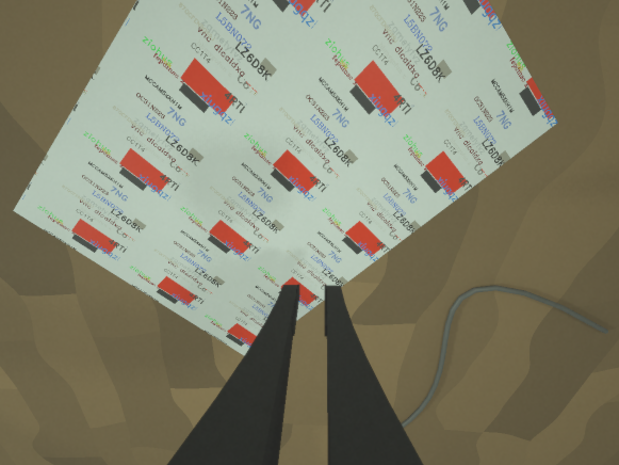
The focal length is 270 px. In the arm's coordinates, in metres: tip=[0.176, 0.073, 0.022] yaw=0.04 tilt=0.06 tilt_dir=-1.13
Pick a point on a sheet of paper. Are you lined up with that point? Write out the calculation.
Sheet of paper: at (283, 118)
Going straight down, the gripper lands at: (314, 221)
Gap right in the picture ≈ -0.018 m
Gap up in the picture ≈ 0.068 m
Picture right, in the arm's axes = (cos(yaw), sin(yaw)) = (cos(0.04), sin(0.04)) = (0.999, 0.040)
Picture up, in the arm's axes = (-sin(yaw), cos(yaw)) = (-0.040, 0.999)
Move = gap right · picture right + gap up · picture up = -0.018 · (0.999, 0.040) + 0.068 · (-0.040, 0.999) = (-0.021, 0.067) m
New position = tip + move = (0.176, 0.073) + (-0.021, 0.067) = (0.155, 0.140) m
Length of the move = √((-0.021)² + 0.067²) = 0.070 m
Lined up (within 0.02 m)? 0.070 ≥ 0.02, so no
